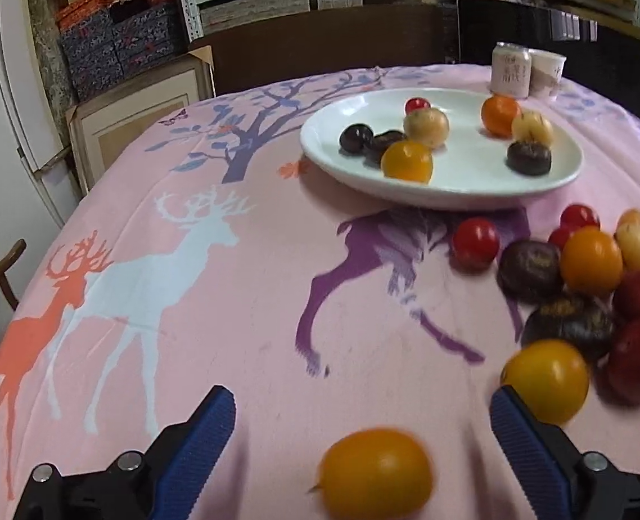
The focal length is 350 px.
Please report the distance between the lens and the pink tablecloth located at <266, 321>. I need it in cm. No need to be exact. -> 19 cm.
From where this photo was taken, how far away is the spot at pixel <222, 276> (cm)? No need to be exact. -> 22 cm.
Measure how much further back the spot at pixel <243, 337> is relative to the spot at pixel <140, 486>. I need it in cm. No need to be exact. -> 12 cm.
